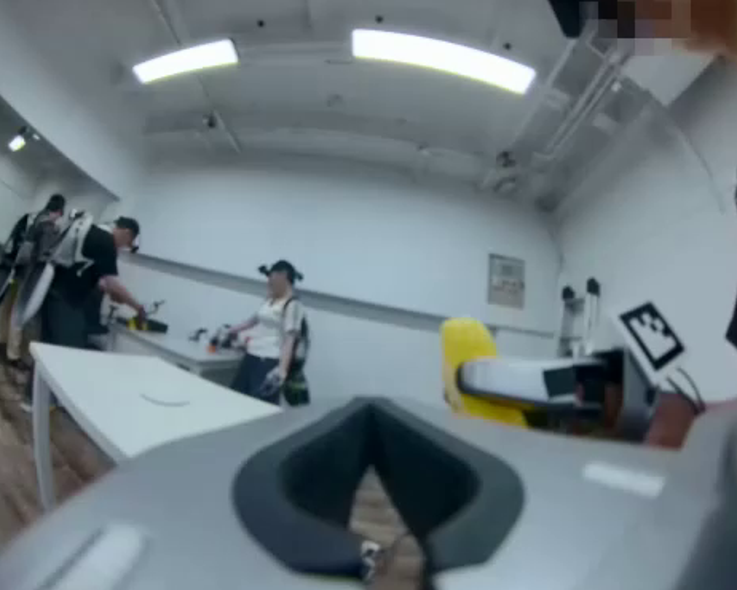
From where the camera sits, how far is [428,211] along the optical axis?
2.534 metres

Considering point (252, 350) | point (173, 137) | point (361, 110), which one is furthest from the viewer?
point (173, 137)

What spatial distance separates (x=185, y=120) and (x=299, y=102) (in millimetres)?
1734

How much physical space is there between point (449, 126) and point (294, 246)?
206.5 cm

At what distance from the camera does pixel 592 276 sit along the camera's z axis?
1857 mm

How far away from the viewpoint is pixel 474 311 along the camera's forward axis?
2322 millimetres

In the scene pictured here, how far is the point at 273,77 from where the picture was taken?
1.788m

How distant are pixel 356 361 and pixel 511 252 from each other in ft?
6.758

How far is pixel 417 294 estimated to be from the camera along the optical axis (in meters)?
2.354

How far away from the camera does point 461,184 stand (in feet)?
8.579

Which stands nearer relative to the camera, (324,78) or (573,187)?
(324,78)

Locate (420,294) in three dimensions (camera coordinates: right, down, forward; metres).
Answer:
(0.515, -0.005, 2.354)

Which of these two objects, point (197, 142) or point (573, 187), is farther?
point (197, 142)

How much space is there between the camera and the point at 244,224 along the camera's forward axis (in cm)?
249.0

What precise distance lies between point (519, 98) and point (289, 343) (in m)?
2.827

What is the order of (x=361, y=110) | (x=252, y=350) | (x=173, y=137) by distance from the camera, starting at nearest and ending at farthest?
(x=252, y=350) < (x=361, y=110) < (x=173, y=137)

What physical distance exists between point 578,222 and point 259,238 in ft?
11.760

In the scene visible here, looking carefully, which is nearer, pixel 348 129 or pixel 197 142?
pixel 348 129

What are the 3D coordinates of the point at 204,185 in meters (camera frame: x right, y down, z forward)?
(-2.141, -1.396, 2.601)

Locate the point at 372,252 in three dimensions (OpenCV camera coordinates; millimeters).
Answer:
(41, -434, 2433)

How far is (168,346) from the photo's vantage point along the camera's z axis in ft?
4.430

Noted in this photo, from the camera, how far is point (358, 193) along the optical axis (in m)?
2.566

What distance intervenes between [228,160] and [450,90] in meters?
2.811
